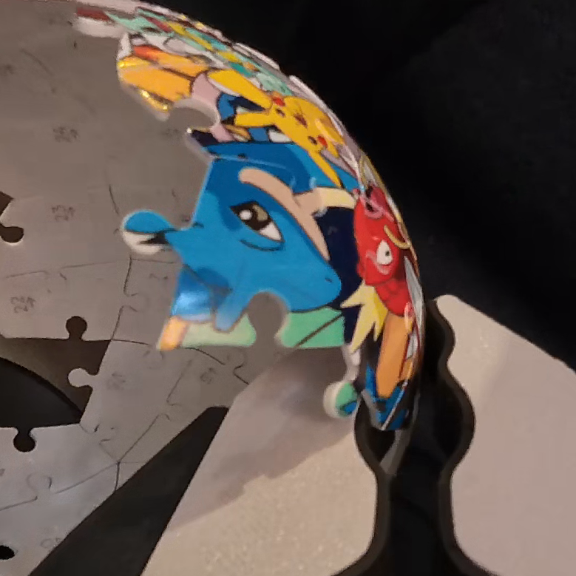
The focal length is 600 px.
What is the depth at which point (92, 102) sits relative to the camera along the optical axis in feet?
0.43

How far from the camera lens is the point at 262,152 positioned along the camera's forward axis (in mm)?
90

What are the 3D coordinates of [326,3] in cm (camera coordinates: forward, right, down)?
(19.9, 1.5, -8.8)

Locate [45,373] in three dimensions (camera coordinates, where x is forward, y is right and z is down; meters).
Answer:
(0.194, -0.068, 0.027)

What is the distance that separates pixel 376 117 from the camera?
0.649 feet

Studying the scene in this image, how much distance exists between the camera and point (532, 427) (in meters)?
0.08

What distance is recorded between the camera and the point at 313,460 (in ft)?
0.27

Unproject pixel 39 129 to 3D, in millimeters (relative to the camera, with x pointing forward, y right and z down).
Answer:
(144, -49, -32)

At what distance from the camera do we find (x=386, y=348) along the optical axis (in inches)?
3.70

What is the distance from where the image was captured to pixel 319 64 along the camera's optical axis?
0.681ft

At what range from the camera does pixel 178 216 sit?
0.17 metres

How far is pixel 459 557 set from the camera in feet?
0.21
